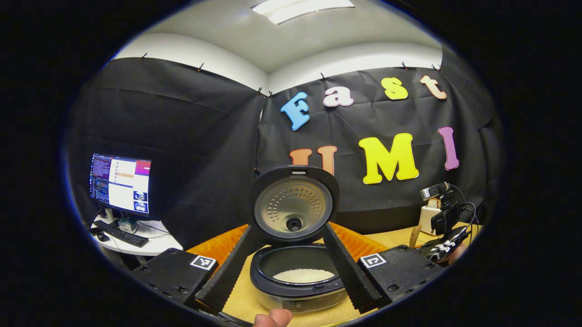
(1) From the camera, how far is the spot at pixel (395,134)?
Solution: 60.7 cm
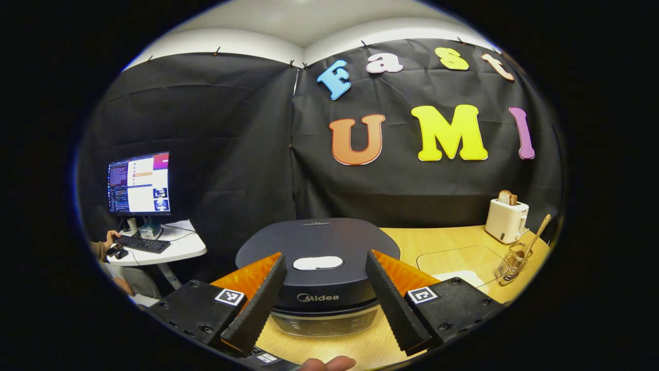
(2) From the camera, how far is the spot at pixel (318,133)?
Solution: 86.9 cm
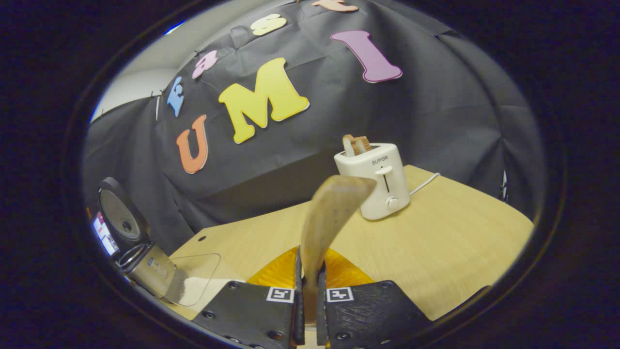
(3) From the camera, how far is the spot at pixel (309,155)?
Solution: 55.3 cm
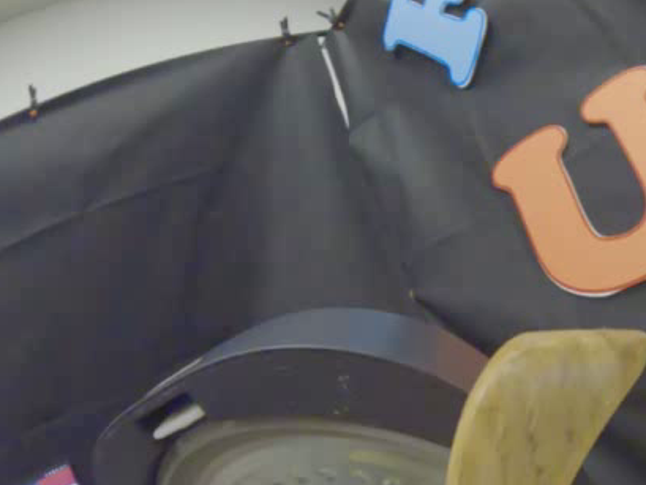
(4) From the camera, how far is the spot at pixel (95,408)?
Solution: 108.3 cm
